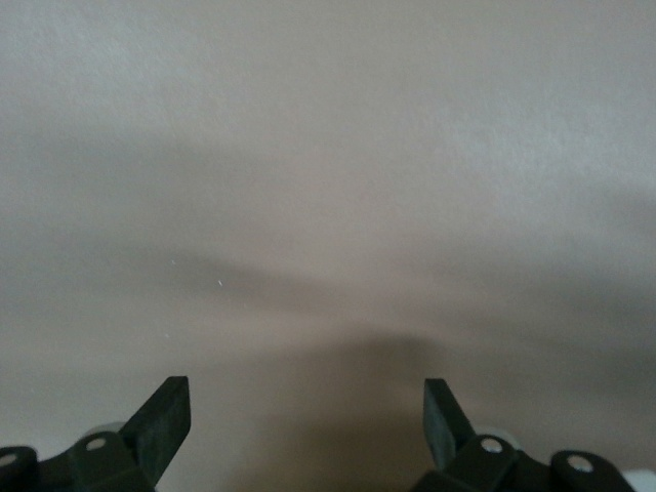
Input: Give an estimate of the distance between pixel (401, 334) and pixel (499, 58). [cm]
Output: 19.3 cm
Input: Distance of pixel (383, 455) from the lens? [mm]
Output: Roughly 313 mm.
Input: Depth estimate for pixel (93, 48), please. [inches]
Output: About 9.7 in from the camera.
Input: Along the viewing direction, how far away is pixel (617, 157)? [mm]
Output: 257 mm, roughly.
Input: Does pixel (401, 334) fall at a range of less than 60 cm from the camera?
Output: yes
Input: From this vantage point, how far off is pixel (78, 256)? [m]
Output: That's 0.279 m.
